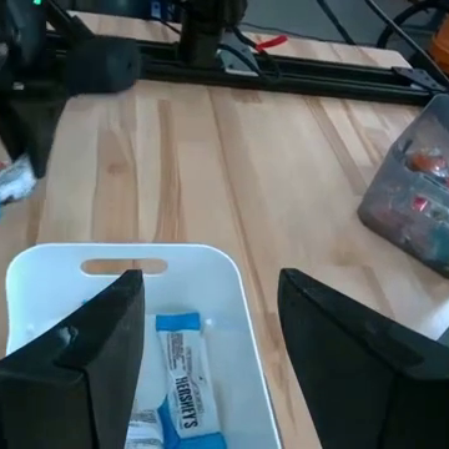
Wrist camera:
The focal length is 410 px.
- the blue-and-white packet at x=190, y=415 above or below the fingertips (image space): Below
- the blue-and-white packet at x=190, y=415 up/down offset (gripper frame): Down 14.9 cm
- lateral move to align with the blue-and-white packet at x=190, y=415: Left 0.7 cm
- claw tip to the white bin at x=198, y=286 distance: 17.4 cm
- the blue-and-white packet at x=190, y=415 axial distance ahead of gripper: 9.8 cm
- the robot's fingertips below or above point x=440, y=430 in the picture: Above
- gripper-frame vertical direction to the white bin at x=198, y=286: Down
